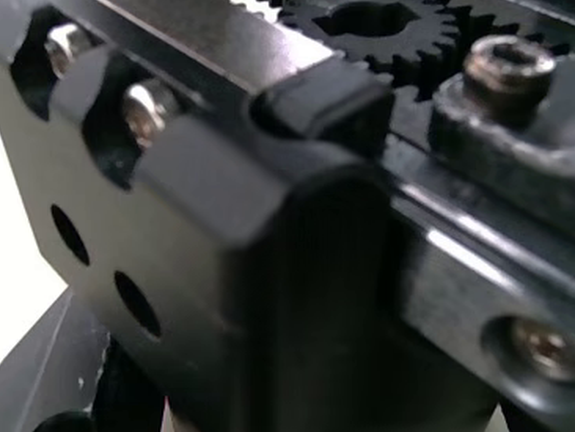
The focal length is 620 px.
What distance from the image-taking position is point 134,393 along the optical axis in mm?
70

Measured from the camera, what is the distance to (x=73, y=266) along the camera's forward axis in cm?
6.2

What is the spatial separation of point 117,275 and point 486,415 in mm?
50

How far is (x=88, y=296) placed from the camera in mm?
64

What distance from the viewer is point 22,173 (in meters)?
0.060

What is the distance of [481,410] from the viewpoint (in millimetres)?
74

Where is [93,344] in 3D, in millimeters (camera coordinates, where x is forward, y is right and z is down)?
(65, -21, 14)

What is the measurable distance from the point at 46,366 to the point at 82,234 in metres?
0.017

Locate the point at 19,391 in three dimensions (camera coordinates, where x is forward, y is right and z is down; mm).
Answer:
(61, -27, 18)

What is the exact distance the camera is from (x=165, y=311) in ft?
0.174

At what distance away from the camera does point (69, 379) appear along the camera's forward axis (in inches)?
2.44

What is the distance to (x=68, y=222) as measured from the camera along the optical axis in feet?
0.196

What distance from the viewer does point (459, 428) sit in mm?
74

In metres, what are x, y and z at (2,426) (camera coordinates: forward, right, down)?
(0.059, -0.028, 0.020)
